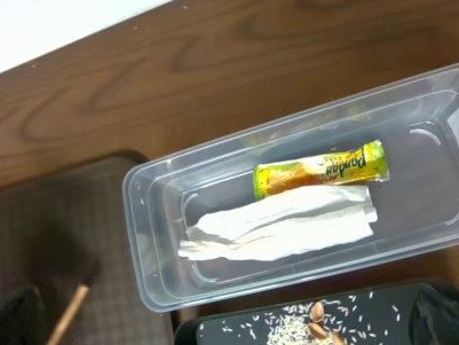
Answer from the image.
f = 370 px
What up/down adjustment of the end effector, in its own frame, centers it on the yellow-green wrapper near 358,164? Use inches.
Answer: Down 2.5 in
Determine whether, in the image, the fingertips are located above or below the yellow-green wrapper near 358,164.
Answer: Below
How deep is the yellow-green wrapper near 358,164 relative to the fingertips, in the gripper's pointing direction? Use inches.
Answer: 10.6 in
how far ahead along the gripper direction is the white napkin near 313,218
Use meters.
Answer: 0.241 m
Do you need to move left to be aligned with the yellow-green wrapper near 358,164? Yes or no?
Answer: No
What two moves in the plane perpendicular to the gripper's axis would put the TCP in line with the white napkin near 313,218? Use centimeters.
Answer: Right 8.6 cm, down 10.7 cm
